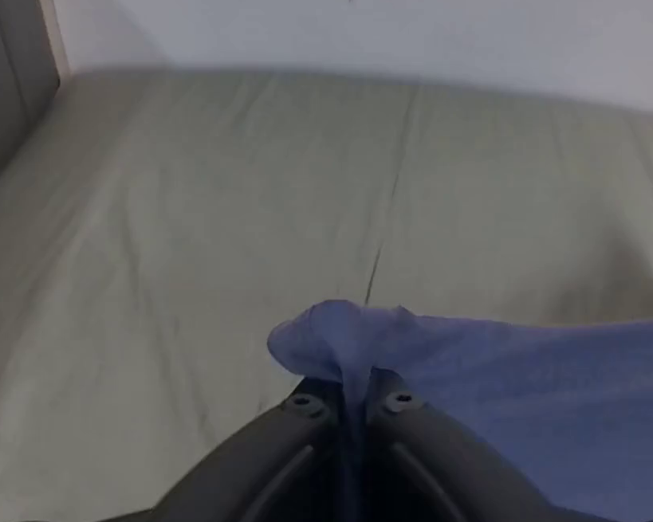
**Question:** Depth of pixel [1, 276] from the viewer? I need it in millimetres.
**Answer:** It's about 496 millimeters away.

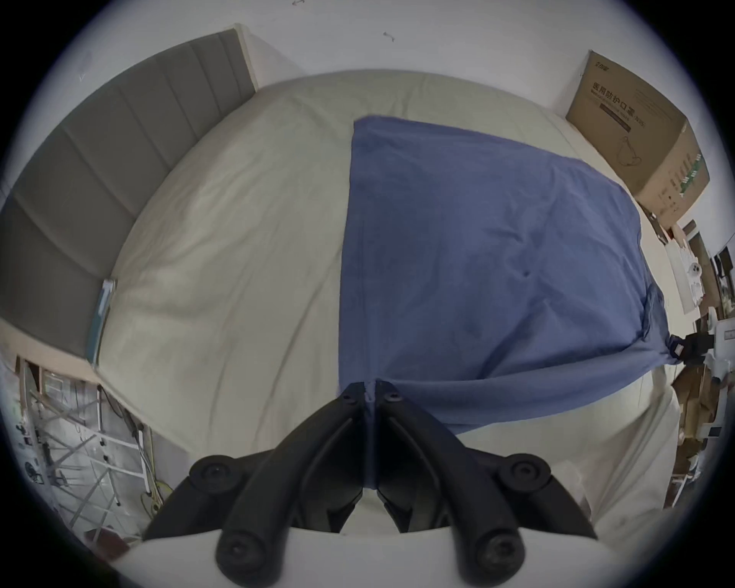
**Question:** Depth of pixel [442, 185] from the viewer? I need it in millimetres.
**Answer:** It's about 228 millimeters away.

